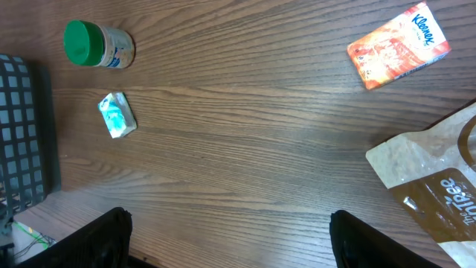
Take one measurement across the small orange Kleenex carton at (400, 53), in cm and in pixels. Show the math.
Actual size ≈ 5.4 cm
Edge pixels: (384, 24), (411, 72)
Size in pixels = √((411 - 384)² + (72 - 24)²) = 55 px
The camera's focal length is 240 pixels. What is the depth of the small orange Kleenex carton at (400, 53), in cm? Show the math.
Depth = focal length · actual size / size in pixels = 240 · 5.4 / 55 = 23.6 cm
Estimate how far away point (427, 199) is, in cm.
23.2
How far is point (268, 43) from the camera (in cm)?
31.8
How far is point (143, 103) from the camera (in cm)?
43.9
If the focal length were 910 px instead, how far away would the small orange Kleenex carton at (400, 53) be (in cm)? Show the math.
Depth = focal length · actual size / size in pixels = 910 · 5.4 / 55 = 89.3 cm
